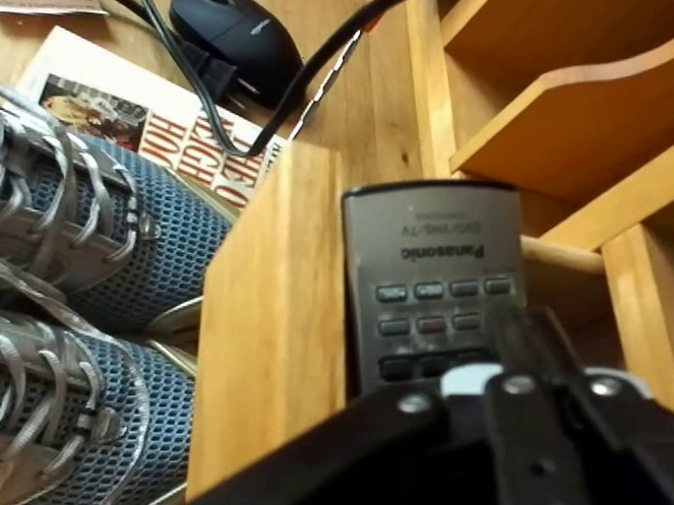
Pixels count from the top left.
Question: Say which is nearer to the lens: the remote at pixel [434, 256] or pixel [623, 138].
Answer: the remote at pixel [434, 256]

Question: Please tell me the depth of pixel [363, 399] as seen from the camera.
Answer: about 12.1 centimetres

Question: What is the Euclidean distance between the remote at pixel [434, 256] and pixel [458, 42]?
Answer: about 23.0 centimetres

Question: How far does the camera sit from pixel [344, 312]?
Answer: about 17.3 centimetres

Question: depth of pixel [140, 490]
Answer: about 30.5 centimetres

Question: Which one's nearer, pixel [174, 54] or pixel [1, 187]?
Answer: pixel [1, 187]

